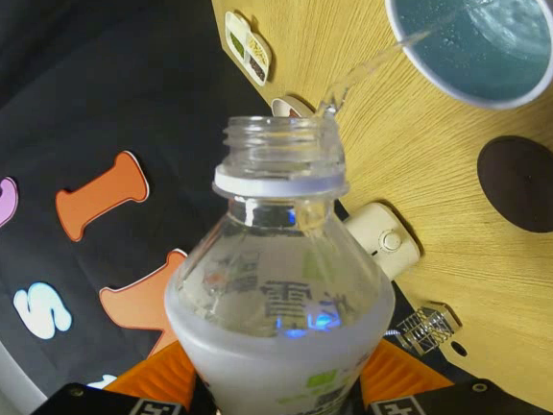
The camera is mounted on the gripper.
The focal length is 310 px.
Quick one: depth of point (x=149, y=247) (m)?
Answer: About 0.69 meters.
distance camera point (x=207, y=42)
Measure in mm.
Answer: About 780 millimeters.
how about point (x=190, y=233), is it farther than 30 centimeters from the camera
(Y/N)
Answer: Y.
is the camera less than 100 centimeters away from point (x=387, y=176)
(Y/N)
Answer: Y.
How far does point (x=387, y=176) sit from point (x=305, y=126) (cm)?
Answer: About 46 centimeters.
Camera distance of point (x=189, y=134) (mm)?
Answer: About 734 millimeters.
